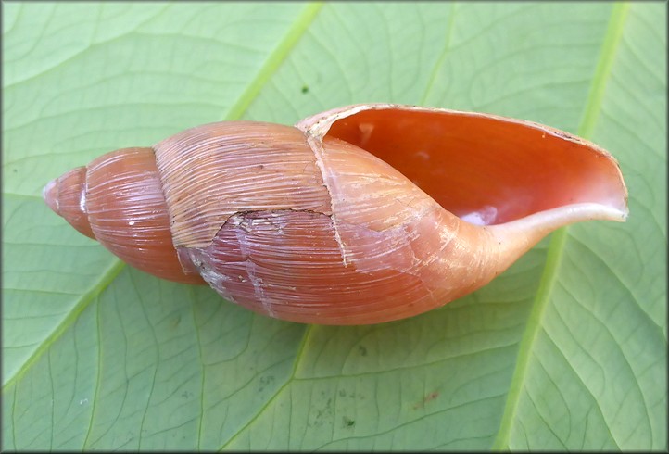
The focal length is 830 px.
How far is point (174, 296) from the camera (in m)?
0.093
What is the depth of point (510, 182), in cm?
9.1
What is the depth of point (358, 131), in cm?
8.7
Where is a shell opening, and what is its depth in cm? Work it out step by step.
Position in the image: (487, 160)
Edges: (321, 127), (624, 194)
Apparent span = √((624 − 321)² + (194 − 127)²) = 310 px
Real span ≈ 3.3 cm
Depth = focal length × real span ÷ apparent span = 830 × 3.3 ÷ 310 = 8.8 cm
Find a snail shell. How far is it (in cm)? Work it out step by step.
Position in the image: (340, 206)
Edges: (67, 220), (623, 192)
Apparent span = √((623 − 67)² + (220 − 192)²) = 557 px
Real span ≈ 5.3 cm
Depth = focal length × real span ÷ apparent span = 830 × 5.3 ÷ 557 = 7.9 cm
